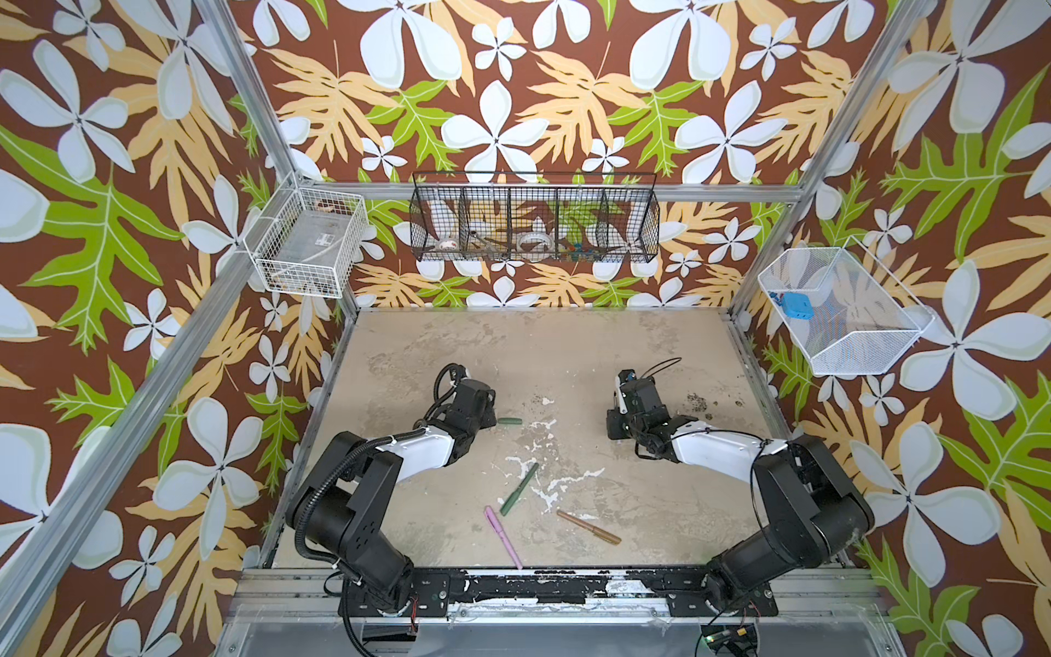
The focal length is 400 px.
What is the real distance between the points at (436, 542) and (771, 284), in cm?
104.9
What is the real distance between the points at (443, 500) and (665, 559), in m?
0.469
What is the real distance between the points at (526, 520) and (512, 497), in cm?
5.6
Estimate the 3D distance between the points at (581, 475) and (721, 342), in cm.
59.6
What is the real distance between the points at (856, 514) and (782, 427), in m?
0.642
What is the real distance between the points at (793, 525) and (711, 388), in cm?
61.8
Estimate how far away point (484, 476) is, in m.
0.903
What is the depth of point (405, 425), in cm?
98.4
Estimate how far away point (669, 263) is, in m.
1.137
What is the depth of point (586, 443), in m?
0.955
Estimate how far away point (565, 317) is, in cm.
122.1
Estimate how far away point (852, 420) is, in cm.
81.7
